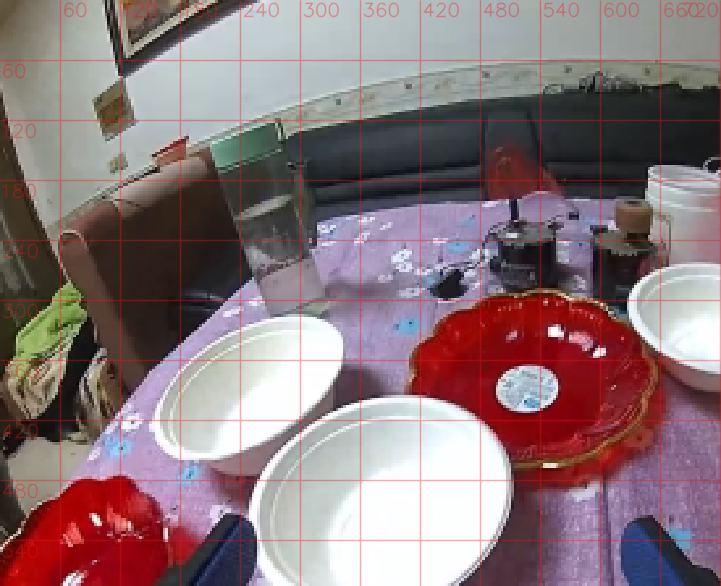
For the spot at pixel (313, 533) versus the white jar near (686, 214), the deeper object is the white jar near (686, 214).
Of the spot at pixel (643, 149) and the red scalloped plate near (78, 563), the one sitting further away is the spot at pixel (643, 149).
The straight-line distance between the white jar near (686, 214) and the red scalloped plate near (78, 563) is 57.0 centimetres.
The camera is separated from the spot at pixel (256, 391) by 35.6 centimetres.
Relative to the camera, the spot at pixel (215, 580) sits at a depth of 7.8 centimetres.
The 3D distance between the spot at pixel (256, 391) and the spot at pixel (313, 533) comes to 16.1 centimetres.
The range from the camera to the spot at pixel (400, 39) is 151.7 centimetres.
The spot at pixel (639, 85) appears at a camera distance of 123.6 centimetres.
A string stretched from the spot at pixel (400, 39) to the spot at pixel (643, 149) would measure 96.3 centimetres.
